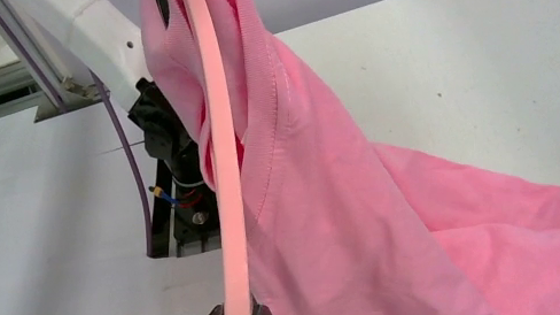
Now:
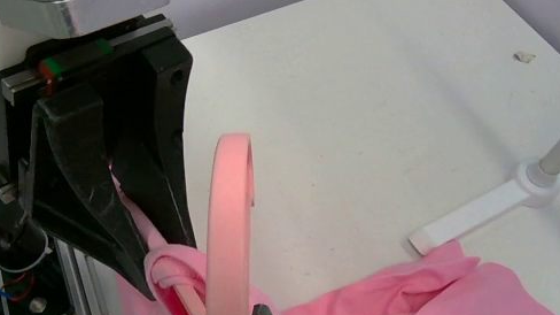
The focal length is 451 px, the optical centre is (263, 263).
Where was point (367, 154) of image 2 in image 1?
out of view
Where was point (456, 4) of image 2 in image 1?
out of view
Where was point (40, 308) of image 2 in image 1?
[201, 221]
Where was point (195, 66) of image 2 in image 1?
[396, 21]
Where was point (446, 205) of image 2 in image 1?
out of view
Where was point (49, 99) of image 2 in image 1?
out of view
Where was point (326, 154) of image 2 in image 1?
[542, 100]
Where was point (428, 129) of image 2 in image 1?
out of view
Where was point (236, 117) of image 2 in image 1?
[434, 65]
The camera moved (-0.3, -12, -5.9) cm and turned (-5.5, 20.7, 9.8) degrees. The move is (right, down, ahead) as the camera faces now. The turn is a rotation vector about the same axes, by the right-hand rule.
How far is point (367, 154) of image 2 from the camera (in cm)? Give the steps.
Same point in image 1: out of view, so can't triangulate
Depth by eye ≈ 59.8 cm
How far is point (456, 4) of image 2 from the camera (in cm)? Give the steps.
Same point in image 1: out of view, so can't triangulate
Depth by eye ≈ 72.0 cm
